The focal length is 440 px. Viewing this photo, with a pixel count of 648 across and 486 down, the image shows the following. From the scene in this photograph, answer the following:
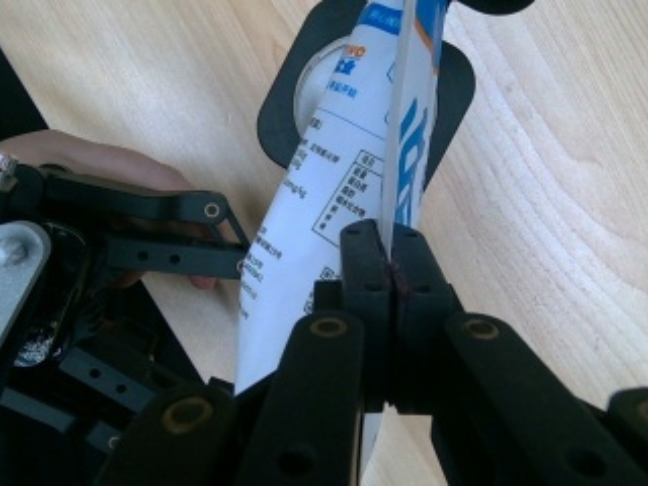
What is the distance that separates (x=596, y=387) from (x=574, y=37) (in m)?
0.205

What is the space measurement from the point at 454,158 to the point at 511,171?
0.034 m

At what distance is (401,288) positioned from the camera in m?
0.081

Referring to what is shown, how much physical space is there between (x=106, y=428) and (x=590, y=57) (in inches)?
11.73

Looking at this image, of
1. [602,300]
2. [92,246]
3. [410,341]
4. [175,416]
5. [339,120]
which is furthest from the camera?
[602,300]

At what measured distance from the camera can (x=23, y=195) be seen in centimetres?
13.5

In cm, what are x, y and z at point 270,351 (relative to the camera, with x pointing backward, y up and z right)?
(-12.3, -3.0, -1.5)

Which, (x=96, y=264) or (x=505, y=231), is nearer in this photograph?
(x=96, y=264)

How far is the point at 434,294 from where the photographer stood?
0.077 metres

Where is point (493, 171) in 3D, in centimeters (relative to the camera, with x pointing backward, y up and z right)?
(-25.1, 4.2, 9.8)

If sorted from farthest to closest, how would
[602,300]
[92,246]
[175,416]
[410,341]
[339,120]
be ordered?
[602,300]
[92,246]
[339,120]
[410,341]
[175,416]

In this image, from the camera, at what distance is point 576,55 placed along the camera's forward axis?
0.243 meters

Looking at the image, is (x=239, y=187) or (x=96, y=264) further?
(x=239, y=187)

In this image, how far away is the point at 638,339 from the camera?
25.2cm

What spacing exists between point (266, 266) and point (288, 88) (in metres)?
0.082

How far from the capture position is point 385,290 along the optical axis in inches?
3.08

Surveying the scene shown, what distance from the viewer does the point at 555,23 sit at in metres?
0.243

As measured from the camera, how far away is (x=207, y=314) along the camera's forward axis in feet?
0.876

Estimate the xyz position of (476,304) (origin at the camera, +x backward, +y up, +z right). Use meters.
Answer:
(-0.256, -0.037, 0.090)

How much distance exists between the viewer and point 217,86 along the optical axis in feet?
0.845

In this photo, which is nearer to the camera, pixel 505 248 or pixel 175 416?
pixel 175 416

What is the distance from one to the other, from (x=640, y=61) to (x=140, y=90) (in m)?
0.288

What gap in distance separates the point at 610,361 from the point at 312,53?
9.50 inches
